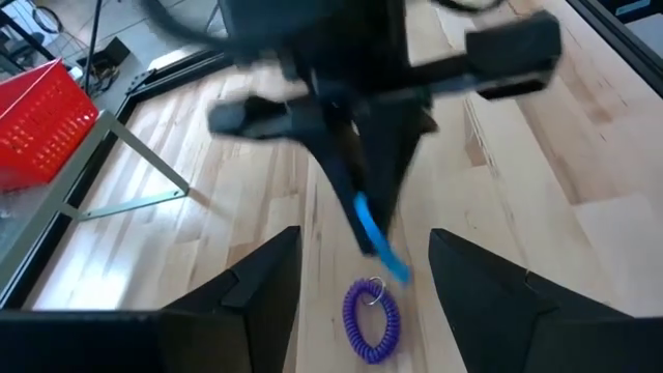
Laterally, the purple coil at (370,318) lies away from the gripper tips by 0.7 inches to the right.
The purple coil at (370,318) sits 10.0 inches from the camera.
